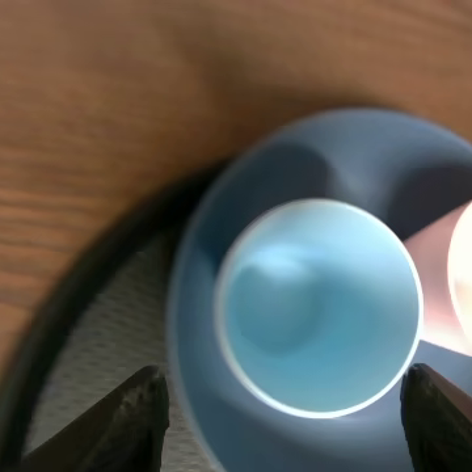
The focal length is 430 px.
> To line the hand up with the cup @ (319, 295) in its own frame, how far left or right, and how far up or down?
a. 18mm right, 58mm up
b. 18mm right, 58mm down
b
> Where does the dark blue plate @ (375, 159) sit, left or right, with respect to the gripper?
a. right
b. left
a
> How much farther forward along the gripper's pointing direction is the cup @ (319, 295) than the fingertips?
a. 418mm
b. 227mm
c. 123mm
c
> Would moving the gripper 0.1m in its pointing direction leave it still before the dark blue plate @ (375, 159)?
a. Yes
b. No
a
